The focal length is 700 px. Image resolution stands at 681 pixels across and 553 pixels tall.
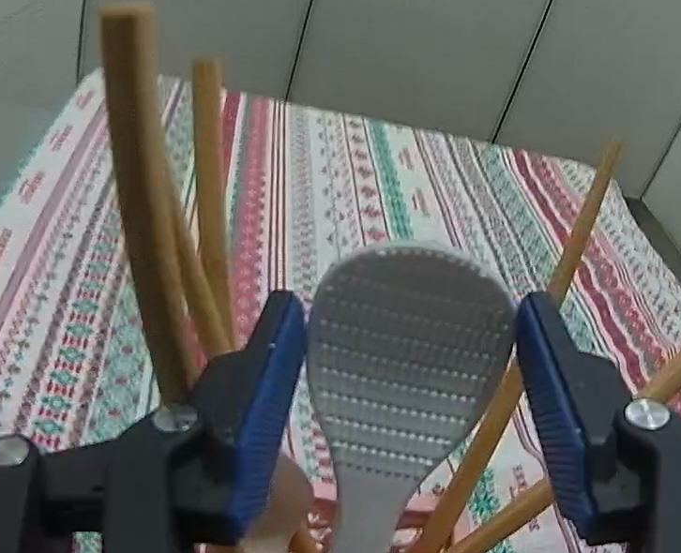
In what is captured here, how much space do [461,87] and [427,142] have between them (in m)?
0.45

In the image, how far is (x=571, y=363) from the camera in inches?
3.45

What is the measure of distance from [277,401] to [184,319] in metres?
0.03

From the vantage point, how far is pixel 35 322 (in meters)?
0.29

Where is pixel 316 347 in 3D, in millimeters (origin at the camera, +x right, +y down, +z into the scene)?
(-5, 13, 108)

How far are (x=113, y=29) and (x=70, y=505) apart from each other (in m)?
0.07

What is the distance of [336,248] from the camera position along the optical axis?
1.377ft

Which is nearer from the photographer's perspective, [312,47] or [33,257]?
[33,257]

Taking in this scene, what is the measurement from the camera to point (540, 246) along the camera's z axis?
484mm

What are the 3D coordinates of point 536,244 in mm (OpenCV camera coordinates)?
(168, -25, 485)

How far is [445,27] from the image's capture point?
2.907 feet

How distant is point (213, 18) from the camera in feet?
2.82

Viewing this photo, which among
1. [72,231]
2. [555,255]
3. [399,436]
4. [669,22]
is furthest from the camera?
[669,22]

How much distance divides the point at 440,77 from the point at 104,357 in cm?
81.3

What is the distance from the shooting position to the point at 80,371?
28.2 cm

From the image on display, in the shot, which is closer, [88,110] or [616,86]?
[88,110]

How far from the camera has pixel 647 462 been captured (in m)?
0.07

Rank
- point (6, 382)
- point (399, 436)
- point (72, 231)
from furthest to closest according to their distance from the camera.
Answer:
1. point (72, 231)
2. point (6, 382)
3. point (399, 436)

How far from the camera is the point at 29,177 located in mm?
374

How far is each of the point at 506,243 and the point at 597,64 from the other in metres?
0.66

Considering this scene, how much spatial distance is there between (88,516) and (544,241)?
1.573 ft

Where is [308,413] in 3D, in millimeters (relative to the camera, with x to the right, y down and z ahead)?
(-18, 74, 307)

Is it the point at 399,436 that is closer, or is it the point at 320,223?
the point at 399,436
